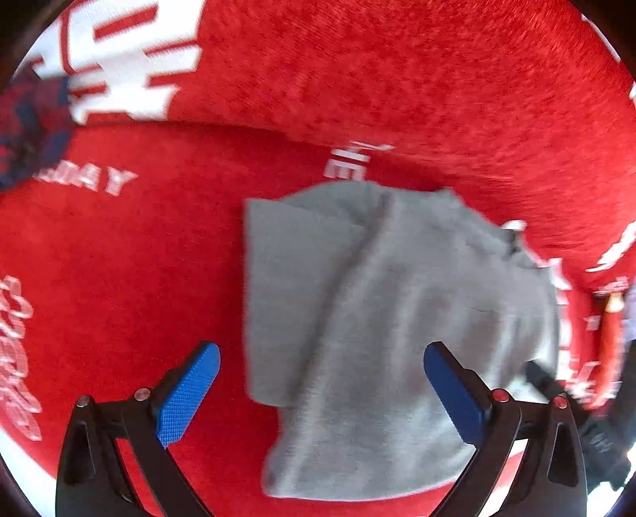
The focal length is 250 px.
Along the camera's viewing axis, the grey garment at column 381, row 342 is 12.5cm out.
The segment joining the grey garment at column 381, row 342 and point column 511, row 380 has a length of 14.9cm.
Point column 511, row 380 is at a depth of 14.8cm.
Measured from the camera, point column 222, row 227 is 11.3cm away.
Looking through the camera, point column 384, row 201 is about 13.9cm away.
